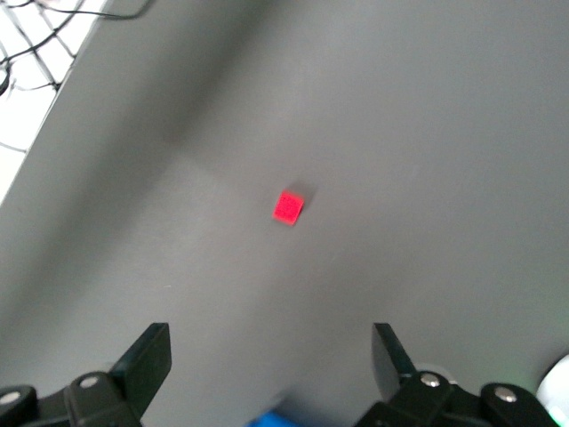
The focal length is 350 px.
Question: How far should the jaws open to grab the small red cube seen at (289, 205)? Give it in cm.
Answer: 4.0 cm.

